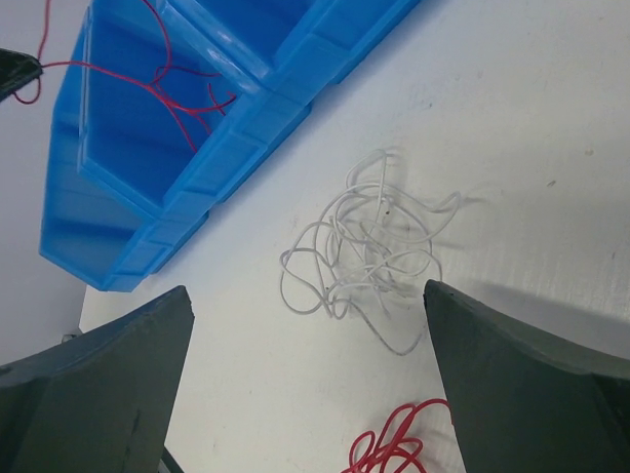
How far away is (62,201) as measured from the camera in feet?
1.379

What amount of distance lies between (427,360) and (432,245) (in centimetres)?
5.6

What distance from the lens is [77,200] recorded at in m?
0.432

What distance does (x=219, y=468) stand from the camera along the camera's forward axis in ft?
0.986

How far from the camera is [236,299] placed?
321 mm

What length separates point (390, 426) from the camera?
0.651 feet

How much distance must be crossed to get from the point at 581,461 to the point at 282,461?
0.223 m

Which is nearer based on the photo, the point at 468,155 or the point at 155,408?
the point at 155,408

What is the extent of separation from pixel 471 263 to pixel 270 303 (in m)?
0.152

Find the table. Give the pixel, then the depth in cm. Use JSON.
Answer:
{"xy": [517, 116], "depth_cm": 17.8}

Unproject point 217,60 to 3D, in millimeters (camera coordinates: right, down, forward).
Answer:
(-56, -100, 228)

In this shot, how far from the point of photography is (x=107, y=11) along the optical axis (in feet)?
1.261

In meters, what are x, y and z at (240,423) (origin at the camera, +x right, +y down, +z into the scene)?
(-0.055, 0.137, 0.290)

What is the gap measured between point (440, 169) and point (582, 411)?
15.4 cm

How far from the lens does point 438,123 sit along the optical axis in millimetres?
208

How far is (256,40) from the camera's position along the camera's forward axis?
8.90 inches

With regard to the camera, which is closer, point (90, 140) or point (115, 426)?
point (115, 426)

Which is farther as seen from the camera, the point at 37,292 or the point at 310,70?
the point at 37,292
